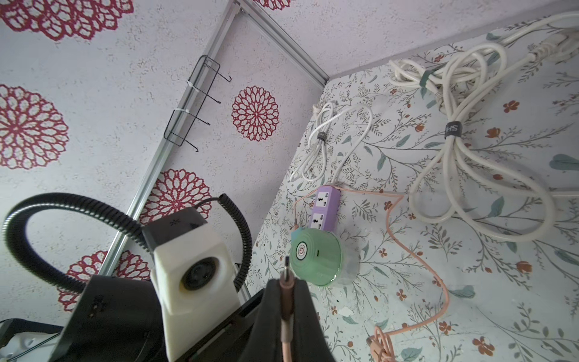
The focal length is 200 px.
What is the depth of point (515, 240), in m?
0.230
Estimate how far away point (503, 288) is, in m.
0.231
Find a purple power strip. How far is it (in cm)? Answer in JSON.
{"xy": [325, 205], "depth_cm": 46.0}
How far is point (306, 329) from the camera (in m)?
0.066
